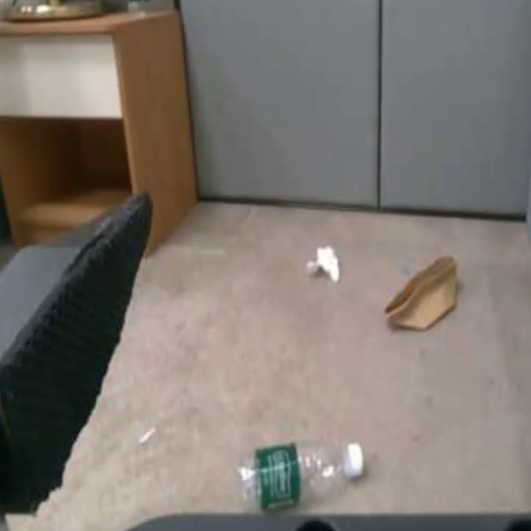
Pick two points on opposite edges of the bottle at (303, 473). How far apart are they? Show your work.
Real size ≈ 17.9 cm
Edges: (240, 481), (362, 466)
Size in pixels = √((362 − 240)² + (481 − 466)²) = 123 px
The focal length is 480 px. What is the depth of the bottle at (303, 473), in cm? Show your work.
Depth = focal length × real size / size in pixels = 480 × 17.9 / 123 = 69.9 cm
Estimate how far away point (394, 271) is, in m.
1.17
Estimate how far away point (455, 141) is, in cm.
133.8
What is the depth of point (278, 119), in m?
1.43
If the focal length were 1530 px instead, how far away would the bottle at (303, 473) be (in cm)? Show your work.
Depth = focal length × real size / size in pixels = 1530 × 17.9 / 123 = 222.7 cm
